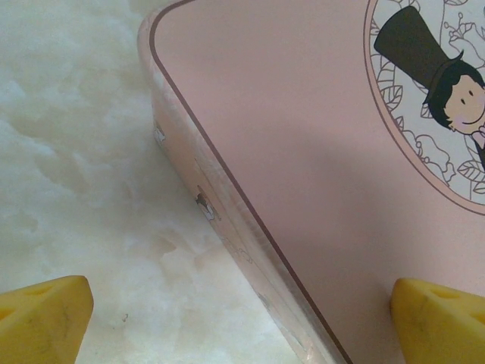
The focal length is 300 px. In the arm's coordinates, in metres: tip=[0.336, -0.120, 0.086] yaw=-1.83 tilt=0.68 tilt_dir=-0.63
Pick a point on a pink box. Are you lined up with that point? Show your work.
Pink box: pixel (326, 144)
Where the gripper would land if lowered vertically: (201, 268)
Gap right in the image ≈ 0.026 m
Gap up in the image ≈ 0.047 m
Image right, in the arm's axes = (cos(yaw), sin(yaw)) = (cos(-1.83), sin(-1.83)) = (-0.256, -0.967)
Image up, in the arm's axes = (-sin(yaw), cos(yaw)) = (0.967, -0.256)
Move = gap right * image right + gap up * image up = 0.026 * (-0.256, -0.967) + 0.047 * (0.967, -0.256) = (0.039, -0.037) m
Target = tip + move = (0.336, -0.120) + (0.039, -0.037) = (0.375, -0.157) m
Length of the move = sqrt(0.039^2 + (-0.037)^2) = 0.054 m
Lined up (within 0.02 m)? 0.054 >= 0.02, so no
